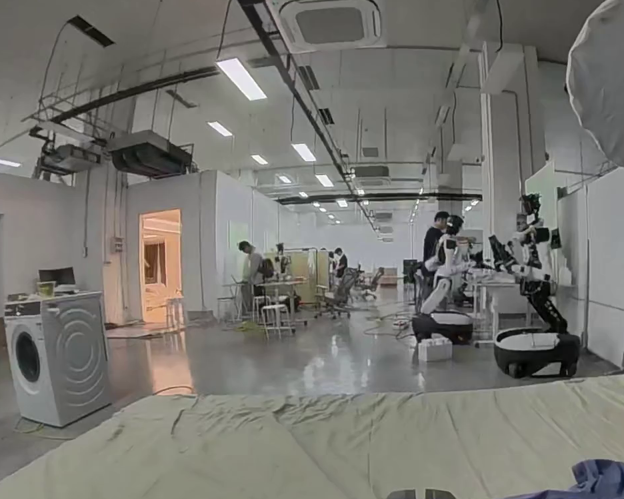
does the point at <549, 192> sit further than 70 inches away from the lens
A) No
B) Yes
B)
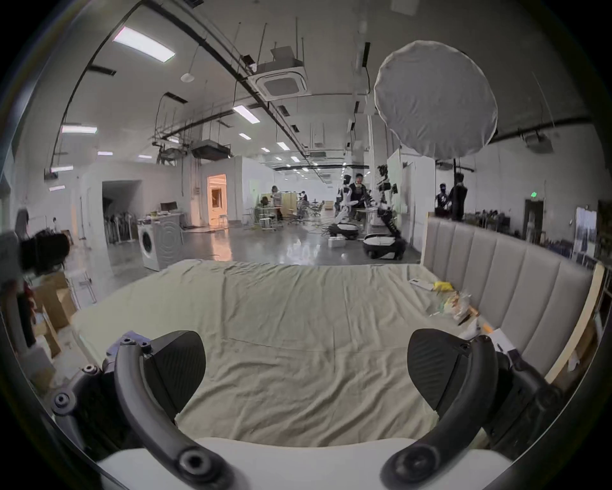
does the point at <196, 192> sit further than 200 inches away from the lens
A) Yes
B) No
A)
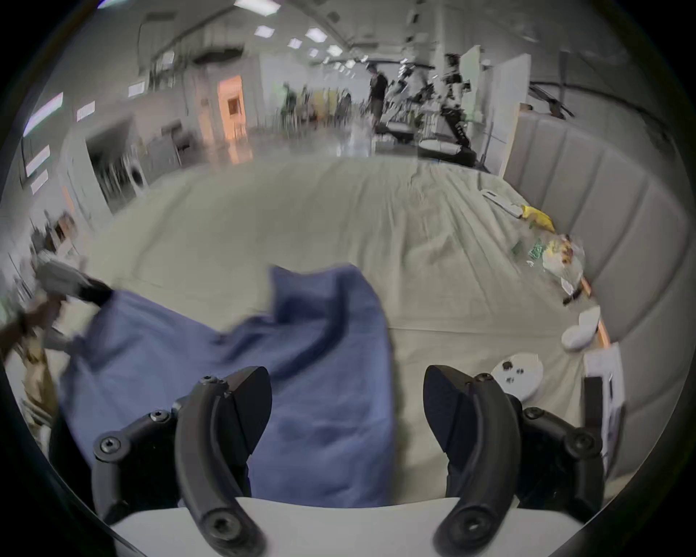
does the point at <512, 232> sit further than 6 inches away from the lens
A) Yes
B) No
A)
